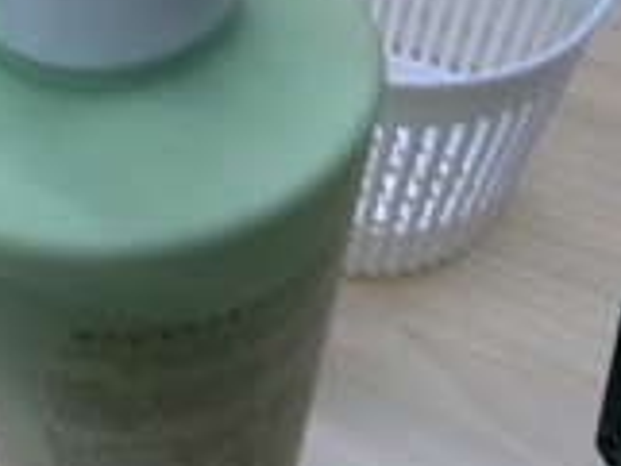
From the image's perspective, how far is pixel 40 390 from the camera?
0.415ft

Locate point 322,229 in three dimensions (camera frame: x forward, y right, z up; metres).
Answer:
(0.120, 0.001, 0.000)

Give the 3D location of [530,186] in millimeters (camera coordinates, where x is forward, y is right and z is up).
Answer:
(371, 86, 19)

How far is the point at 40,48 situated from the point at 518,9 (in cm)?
26.1

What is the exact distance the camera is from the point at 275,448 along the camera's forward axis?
6.65 inches

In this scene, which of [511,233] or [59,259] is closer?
[59,259]

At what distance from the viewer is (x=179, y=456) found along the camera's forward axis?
0.145m

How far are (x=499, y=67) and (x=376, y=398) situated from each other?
0.468 feet

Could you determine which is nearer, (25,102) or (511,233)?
(25,102)

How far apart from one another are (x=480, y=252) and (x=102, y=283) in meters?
0.256

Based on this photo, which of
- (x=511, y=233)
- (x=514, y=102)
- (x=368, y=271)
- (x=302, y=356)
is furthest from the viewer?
(x=511, y=233)

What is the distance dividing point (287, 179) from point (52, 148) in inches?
1.21

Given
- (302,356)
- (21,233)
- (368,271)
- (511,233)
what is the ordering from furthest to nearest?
(511,233) > (368,271) > (302,356) > (21,233)

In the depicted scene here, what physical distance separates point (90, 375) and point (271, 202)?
0.130 ft

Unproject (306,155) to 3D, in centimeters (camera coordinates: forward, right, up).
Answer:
(11.2, -0.1, 1.0)

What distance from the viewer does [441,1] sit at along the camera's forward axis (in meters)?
0.350

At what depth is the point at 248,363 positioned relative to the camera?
132mm

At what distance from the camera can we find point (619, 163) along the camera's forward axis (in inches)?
15.13

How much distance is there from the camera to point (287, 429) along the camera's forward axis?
0.166 meters

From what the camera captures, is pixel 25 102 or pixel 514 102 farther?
pixel 514 102

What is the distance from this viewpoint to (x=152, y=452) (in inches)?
5.58

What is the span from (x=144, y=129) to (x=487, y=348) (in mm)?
229

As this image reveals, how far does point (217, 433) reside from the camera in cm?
14.5
